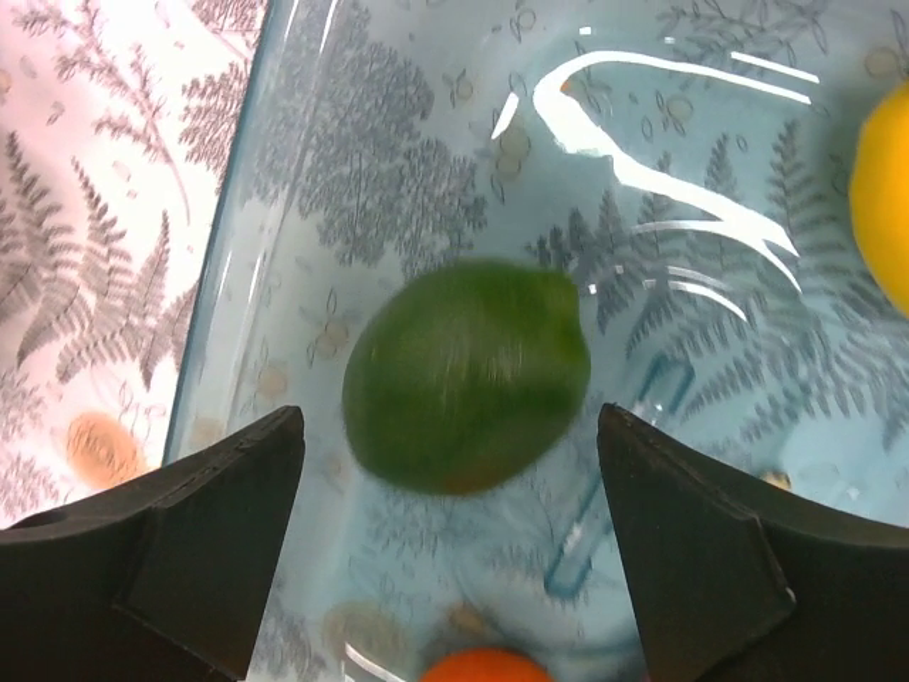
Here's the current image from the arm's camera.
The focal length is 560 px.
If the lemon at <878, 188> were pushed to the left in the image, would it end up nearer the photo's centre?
yes
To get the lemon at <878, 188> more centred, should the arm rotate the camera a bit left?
no
